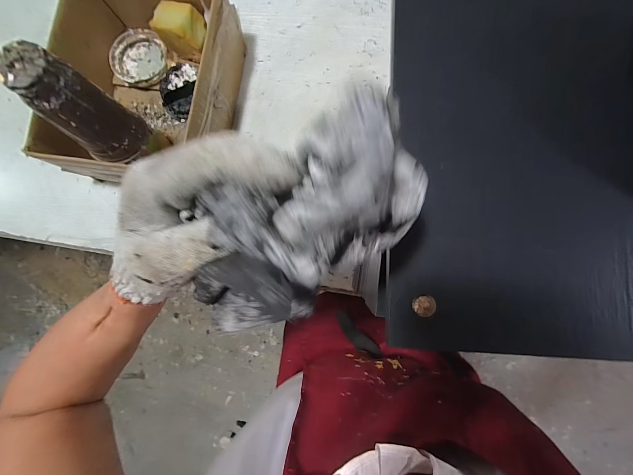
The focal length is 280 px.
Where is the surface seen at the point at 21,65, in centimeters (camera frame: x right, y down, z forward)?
(-30.9, -18.0, 29.2)

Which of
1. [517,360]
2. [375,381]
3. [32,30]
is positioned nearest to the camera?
[375,381]

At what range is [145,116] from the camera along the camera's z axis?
0.54 m

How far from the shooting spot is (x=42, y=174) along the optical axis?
58.0 centimetres

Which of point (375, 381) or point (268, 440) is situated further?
point (375, 381)

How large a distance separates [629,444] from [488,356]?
61.8 cm

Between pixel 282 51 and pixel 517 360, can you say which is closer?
pixel 282 51

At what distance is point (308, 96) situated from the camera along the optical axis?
529 mm

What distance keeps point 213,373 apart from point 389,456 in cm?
137.4

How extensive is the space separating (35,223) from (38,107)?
35.6cm

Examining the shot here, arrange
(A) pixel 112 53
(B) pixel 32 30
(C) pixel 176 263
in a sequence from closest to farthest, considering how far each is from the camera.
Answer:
(C) pixel 176 263, (A) pixel 112 53, (B) pixel 32 30

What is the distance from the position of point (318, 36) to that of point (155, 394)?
1.61 meters

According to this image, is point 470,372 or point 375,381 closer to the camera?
point 375,381

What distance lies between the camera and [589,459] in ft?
3.84

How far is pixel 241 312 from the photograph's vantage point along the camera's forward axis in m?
0.15

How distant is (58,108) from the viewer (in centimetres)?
32.7

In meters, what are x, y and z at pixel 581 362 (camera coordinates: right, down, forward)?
(1.119, 0.528, 1.180)

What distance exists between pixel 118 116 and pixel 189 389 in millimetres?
1345

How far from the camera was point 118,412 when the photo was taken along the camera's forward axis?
4.487ft

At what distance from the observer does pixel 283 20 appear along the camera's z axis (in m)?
0.55

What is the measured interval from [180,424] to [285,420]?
4.710 ft

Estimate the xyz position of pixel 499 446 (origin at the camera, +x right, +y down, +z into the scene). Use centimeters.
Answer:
(12.0, 13.7, 18.4)

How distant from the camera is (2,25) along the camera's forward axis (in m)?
0.58
